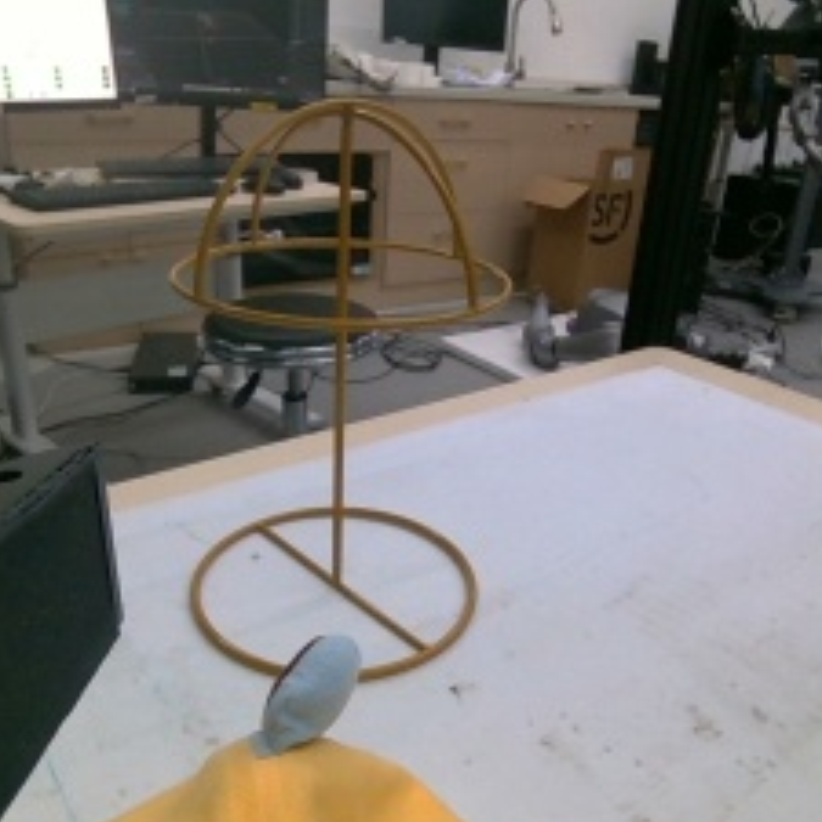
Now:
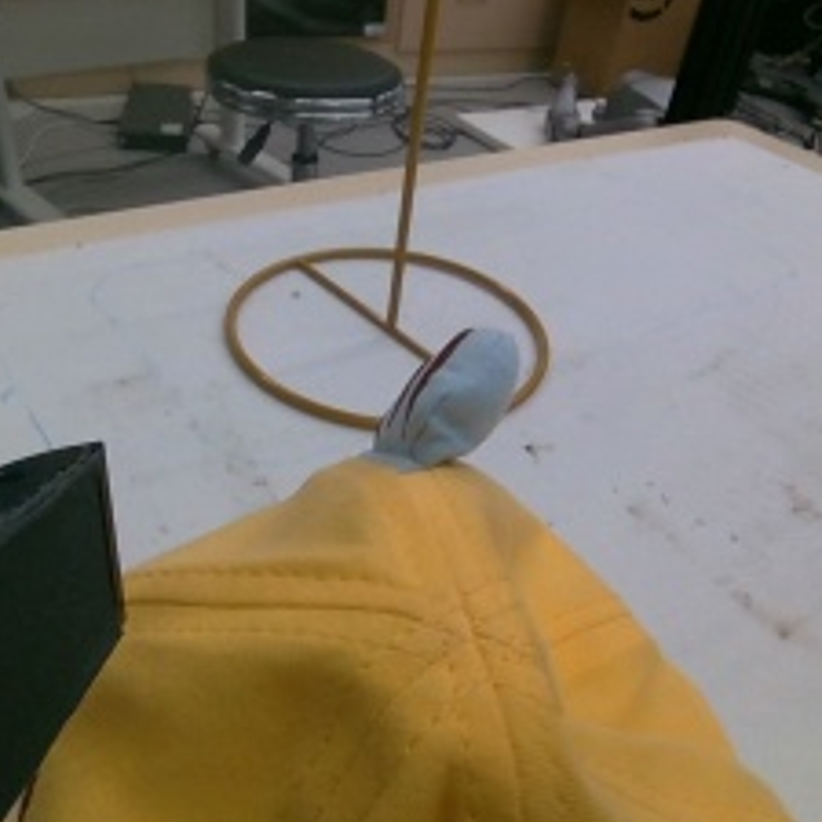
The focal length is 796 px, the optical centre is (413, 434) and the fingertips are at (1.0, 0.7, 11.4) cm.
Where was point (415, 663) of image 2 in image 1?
out of view
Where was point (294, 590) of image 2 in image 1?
out of view
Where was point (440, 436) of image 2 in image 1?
[287, 728]
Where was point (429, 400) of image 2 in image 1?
[277, 701]
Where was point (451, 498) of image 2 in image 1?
[285, 779]
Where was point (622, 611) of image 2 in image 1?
out of view
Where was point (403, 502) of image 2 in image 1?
[250, 786]
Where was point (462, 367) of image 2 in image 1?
[302, 673]
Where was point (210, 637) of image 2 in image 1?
out of view
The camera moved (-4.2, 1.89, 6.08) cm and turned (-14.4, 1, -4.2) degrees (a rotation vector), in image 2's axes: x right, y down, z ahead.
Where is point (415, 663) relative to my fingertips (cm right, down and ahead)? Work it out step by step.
Same point in image 1: out of view, so can't triangulate
Depth ~ 10.6 cm
Right of the camera = (x - centre x) * depth / focal length = (415 - 413) * 10.6 / 796 = 0.0 cm
Down from the camera = (y - centre y) * depth / focal length = (663 - 434) * 10.6 / 796 = 3.0 cm
Offset = (right, down, depth) - fingertips = (0.0, 3.0, 10.6) - (1.0, 0.7, 11.4) = (-1.0, 2.3, -0.8) cm
Would the fingertips close on that exact spot? no
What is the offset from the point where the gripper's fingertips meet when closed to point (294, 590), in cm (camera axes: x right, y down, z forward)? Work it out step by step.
Same point in image 1: out of view, so can't triangulate
Depth ~ 12.0 cm
Right of the camera = (x - centre x) * depth / focal length = (294 - 413) * 12.0 / 796 = -1.8 cm
Down from the camera = (y - centre y) * depth / focal length = (590 - 434) * 12.0 / 796 = 2.4 cm
Offset = (right, down, depth) - fingertips = (-1.8, 2.4, 12.0) - (1.0, 0.7, 11.4) = (-2.8, 1.7, 0.6) cm
Would the fingertips close on that exact spot? maybe
